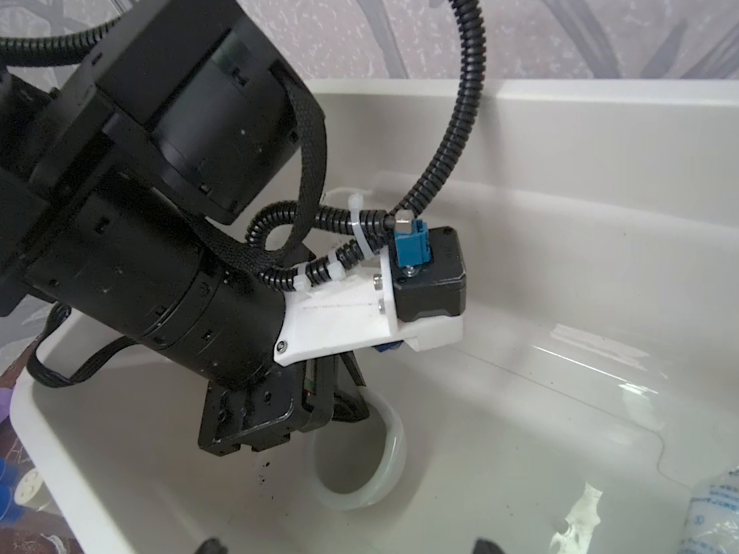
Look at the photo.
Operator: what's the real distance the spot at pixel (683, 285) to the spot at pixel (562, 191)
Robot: 0.066 meters
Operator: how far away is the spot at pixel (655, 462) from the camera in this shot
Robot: 0.250 meters
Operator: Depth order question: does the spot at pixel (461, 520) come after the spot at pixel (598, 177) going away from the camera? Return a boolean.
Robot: true
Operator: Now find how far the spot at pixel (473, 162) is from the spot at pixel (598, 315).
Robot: 0.107 meters
